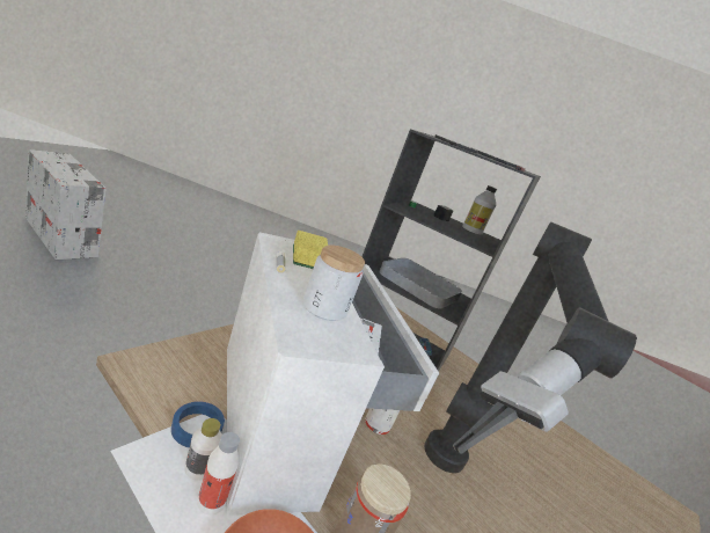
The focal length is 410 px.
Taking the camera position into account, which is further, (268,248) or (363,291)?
(363,291)

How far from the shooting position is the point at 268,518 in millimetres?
671

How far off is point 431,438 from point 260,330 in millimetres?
524

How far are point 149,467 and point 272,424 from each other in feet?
0.906

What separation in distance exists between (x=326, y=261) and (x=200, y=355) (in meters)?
0.537

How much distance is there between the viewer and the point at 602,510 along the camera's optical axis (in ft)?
3.300

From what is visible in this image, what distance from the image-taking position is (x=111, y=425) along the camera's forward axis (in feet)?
5.000

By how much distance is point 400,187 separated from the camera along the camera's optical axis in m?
1.235

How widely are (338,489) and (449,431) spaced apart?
0.289 metres

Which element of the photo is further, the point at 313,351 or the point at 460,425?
the point at 460,425

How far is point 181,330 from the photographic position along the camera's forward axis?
7.034 ft

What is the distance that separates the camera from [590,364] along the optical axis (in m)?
0.609

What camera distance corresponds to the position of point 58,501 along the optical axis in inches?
48.86

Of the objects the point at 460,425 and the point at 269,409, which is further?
the point at 460,425

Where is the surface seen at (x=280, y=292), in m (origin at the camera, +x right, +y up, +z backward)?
(-0.133, -0.047, -0.730)

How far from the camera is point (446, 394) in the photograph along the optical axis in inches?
48.09

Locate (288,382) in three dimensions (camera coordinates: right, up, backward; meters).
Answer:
(-0.096, -0.169, -0.593)

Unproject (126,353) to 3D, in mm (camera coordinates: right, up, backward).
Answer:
(-525, -201, -935)

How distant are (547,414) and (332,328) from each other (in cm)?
33.3

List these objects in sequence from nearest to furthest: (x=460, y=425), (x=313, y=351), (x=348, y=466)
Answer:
(x=313, y=351)
(x=348, y=466)
(x=460, y=425)

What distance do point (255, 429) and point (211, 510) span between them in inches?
7.11

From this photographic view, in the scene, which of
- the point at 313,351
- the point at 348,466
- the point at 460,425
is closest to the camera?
the point at 313,351

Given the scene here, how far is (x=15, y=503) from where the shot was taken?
1.197 meters
